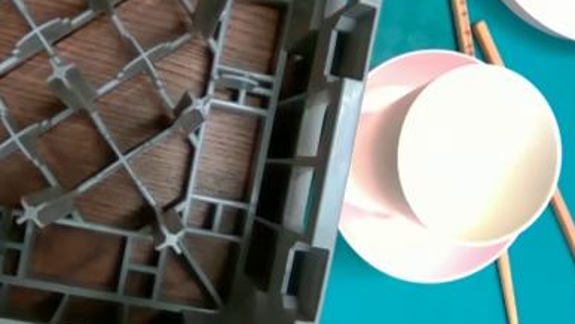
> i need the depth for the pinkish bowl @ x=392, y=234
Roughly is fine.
About 26 centimetres
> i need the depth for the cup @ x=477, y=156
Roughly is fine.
About 22 centimetres
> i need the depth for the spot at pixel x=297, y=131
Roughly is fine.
About 23 centimetres
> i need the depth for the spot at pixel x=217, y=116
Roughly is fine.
About 27 centimetres
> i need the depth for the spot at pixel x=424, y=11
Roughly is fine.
About 31 centimetres
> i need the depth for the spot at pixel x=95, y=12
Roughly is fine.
About 24 centimetres
